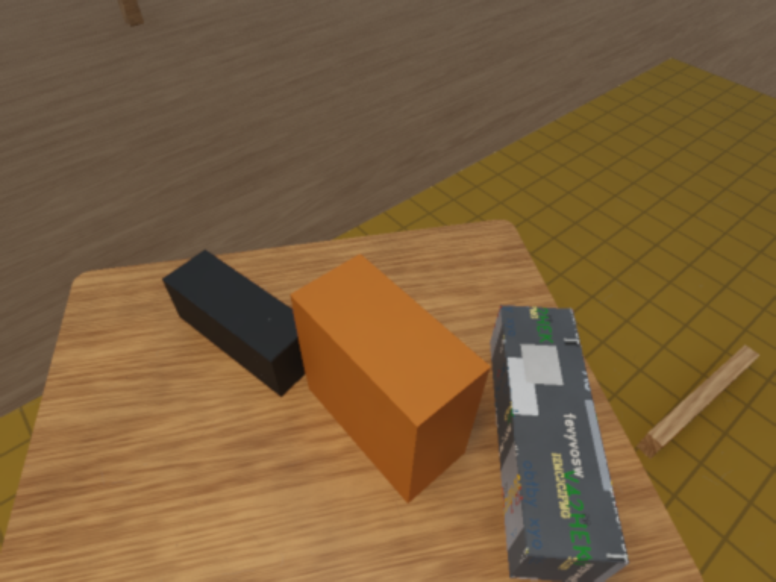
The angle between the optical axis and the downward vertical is 41 degrees.
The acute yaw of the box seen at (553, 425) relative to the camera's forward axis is 3 degrees.
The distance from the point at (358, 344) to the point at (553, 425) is 12.8 cm.
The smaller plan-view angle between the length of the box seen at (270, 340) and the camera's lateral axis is 38 degrees.
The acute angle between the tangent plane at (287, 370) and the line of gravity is 0 degrees.
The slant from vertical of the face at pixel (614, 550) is 90 degrees.
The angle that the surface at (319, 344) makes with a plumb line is 0 degrees.
